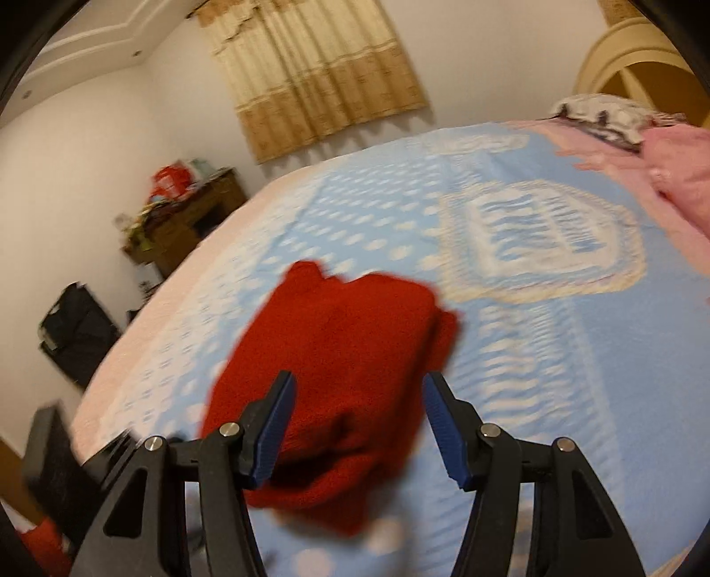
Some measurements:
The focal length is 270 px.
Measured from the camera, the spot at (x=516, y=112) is 1.41 metres away.
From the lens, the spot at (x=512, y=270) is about 0.28 metres away.
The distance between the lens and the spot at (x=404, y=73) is 1.41 metres.
